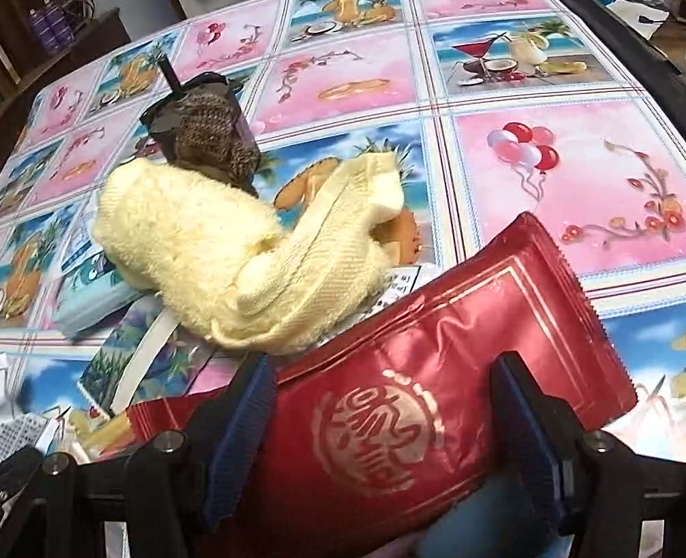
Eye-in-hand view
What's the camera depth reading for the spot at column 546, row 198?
0.188 m

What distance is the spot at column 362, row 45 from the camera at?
0.334 m

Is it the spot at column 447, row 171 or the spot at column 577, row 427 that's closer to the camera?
The spot at column 577, row 427

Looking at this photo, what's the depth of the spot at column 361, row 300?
0.148 m

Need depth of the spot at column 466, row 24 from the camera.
0.313 m

